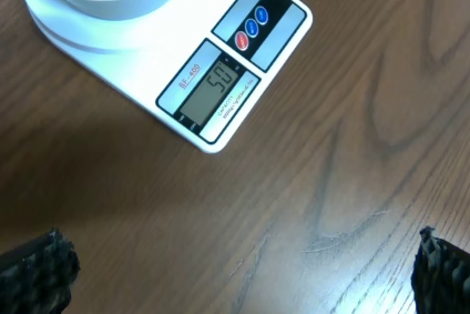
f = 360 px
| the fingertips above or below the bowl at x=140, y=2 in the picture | below |
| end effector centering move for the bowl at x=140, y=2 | left by 7.0 centimeters and up by 4.4 centimeters |
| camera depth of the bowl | 23.3 centimeters |
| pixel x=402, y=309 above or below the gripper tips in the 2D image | below |
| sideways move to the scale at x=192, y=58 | left by 4.3 centimeters |
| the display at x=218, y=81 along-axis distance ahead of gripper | 19.9 centimeters |
